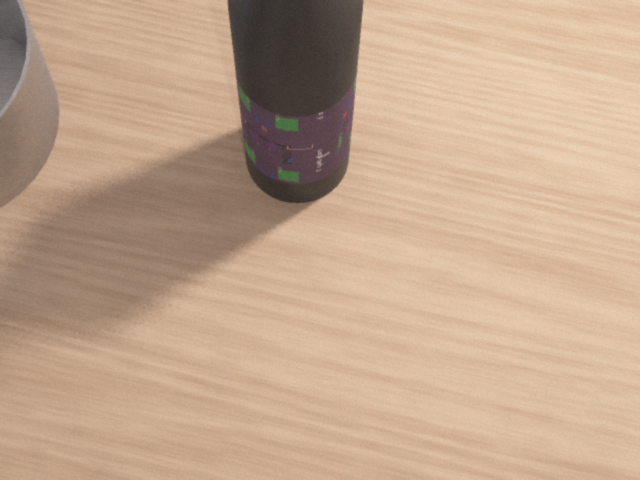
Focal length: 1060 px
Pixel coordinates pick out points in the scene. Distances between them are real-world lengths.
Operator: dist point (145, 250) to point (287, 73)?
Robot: 24.9 cm
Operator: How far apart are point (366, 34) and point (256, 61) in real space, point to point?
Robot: 28.0 cm
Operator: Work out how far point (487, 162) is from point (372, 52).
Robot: 14.3 cm
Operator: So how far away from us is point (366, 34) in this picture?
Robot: 94.8 cm
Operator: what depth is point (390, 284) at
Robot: 86.4 cm
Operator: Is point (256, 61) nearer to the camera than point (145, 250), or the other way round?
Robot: point (256, 61)
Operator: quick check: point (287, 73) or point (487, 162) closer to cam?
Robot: point (287, 73)
